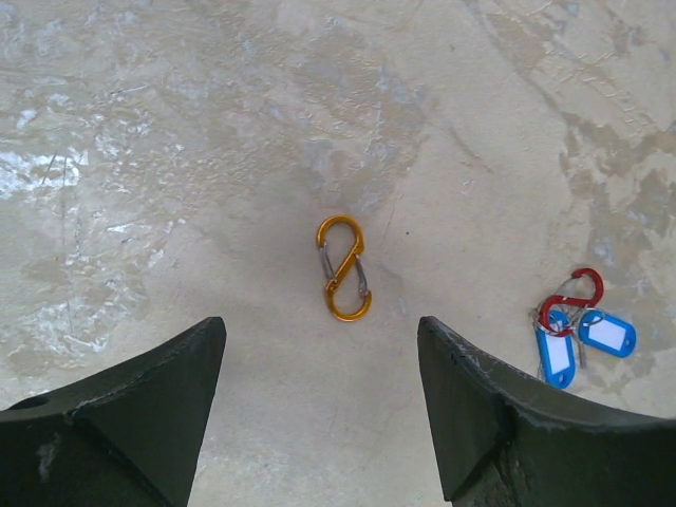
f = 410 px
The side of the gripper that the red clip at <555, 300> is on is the right.
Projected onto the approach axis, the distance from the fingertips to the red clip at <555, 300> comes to 5.6 cm.
